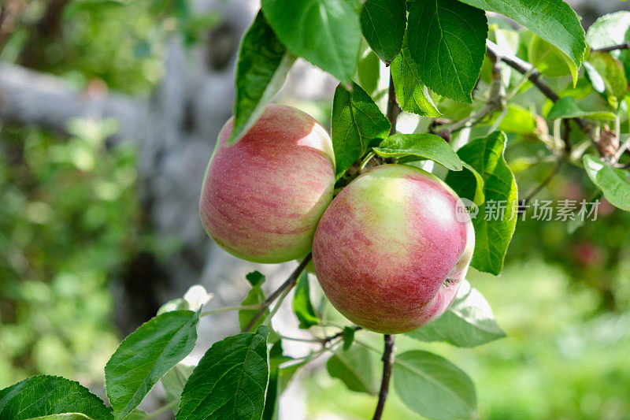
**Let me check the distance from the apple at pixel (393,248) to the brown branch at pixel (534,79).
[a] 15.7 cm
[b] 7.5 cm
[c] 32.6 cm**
[a]

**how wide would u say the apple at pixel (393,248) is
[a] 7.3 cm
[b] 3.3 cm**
[a]

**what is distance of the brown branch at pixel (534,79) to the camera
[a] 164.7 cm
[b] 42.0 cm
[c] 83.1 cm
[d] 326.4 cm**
[b]

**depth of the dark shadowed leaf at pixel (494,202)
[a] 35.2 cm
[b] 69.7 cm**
[a]

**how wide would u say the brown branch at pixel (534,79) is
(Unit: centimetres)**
0.8 cm

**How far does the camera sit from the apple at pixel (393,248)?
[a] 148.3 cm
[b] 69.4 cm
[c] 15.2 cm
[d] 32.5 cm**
[d]

